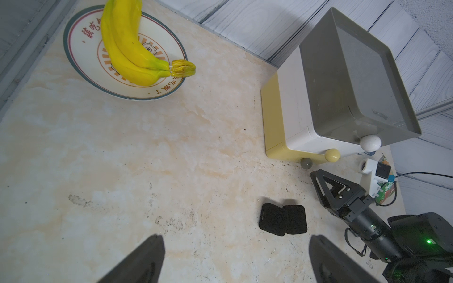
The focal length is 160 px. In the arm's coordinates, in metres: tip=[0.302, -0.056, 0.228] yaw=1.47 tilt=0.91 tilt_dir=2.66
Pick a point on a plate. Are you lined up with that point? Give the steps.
Plate: pixel (87, 54)
Going straight down, the gripper lands at: (178, 220)
Offset right in the image ≈ -0.184 m
Offset up in the image ≈ 0.258 m
Image right, in the arm's axes = (cos(yaw), sin(yaw)) = (cos(1.47), sin(1.47)) = (0.101, 0.995)
Image up, in the arm's axes = (-sin(yaw), cos(yaw)) = (-0.995, 0.101)
Move = offset right * image right + offset up * image up = -0.184 * (0.101, 0.995) + 0.258 * (-0.995, 0.101) = (-0.275, -0.157) m
Target = tip + move = (0.302, -0.056) + (-0.275, -0.157) = (0.027, -0.213) m
Distance to move = sqrt((-0.275)^2 + (-0.157)^2) = 0.317 m
Lined up (within 0.02 m)? 0.317 >= 0.02, so no
